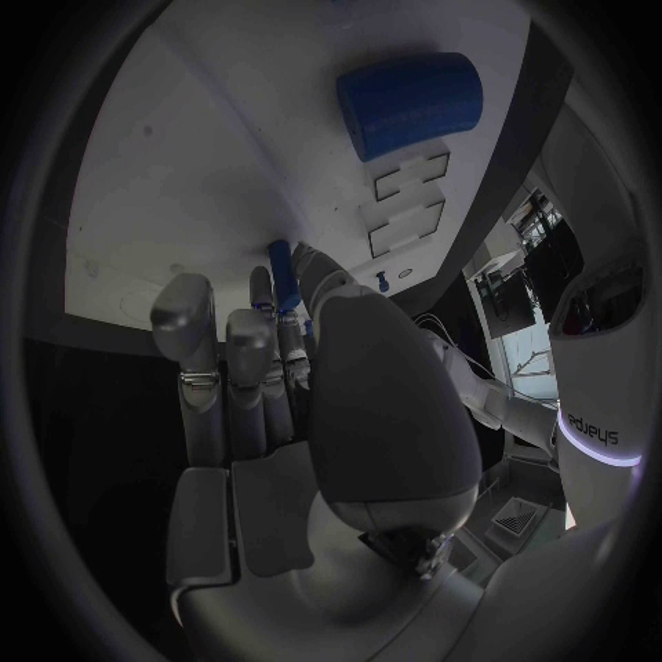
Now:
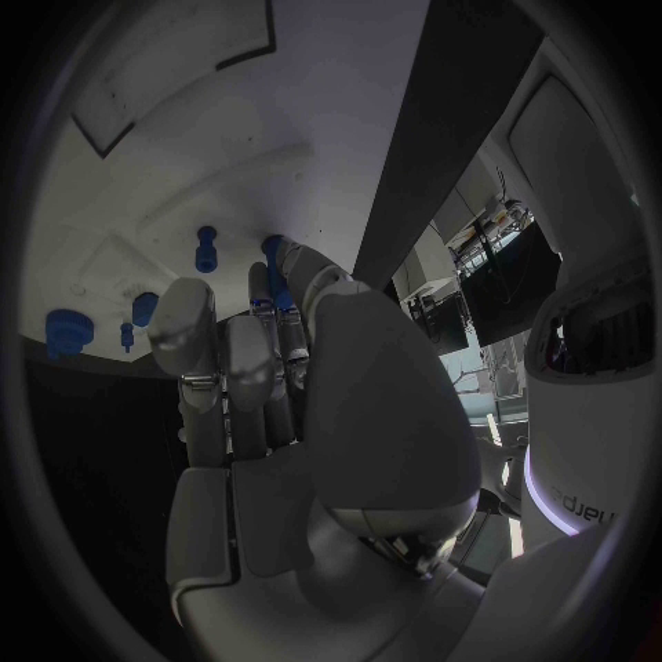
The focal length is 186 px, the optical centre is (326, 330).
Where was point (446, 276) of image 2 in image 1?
[511, 250]
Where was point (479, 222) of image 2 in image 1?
[534, 198]
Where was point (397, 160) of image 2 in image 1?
[465, 224]
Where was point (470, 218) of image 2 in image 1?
[526, 195]
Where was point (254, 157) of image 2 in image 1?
[409, 243]
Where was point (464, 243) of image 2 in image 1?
[523, 218]
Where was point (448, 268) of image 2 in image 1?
[513, 242]
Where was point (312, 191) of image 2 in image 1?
[427, 249]
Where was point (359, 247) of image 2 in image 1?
[442, 261]
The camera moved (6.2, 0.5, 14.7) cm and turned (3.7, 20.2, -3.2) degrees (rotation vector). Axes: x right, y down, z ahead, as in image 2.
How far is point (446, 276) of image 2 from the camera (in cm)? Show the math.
Match in image 1: (511, 250)
Lens distortion: too large to triangulate
Depth ≈ 143.5 cm
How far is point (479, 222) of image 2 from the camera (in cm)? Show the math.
Match in image 1: (534, 198)
Lens distortion: too large to triangulate
Depth ≈ 73.0 cm
